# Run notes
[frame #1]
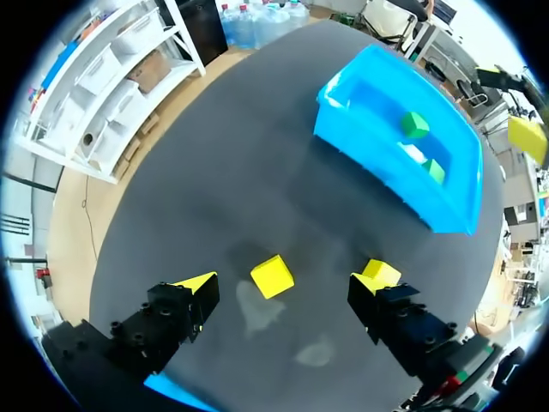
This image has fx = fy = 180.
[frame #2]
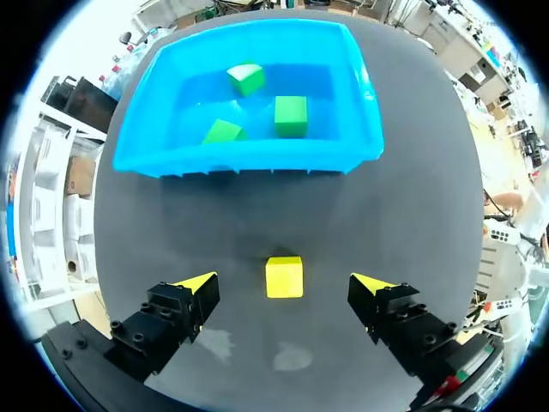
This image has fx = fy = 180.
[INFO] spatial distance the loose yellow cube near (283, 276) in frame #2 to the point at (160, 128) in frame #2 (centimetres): 21.3
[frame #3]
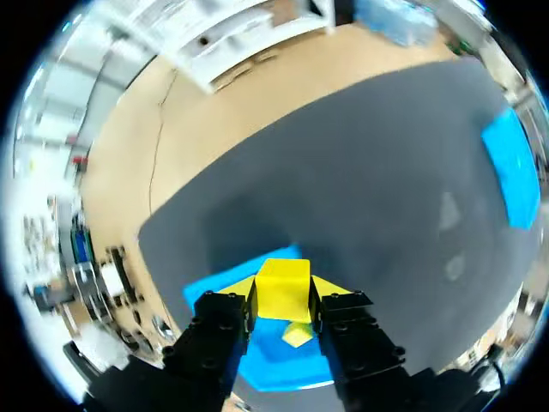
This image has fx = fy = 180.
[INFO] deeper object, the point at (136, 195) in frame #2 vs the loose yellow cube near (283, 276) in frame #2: point at (136, 195) in frame #2
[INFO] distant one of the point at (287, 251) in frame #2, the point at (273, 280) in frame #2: point at (287, 251) in frame #2
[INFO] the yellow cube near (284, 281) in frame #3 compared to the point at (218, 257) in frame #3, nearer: yellow cube near (284, 281) in frame #3
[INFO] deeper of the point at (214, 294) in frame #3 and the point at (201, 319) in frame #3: point at (214, 294) in frame #3
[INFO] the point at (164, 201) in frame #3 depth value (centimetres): 118.1
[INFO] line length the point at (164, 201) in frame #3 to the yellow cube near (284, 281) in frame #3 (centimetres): 140.9
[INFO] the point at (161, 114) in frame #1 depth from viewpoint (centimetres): 98.3
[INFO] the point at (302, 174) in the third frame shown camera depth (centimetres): 24.6
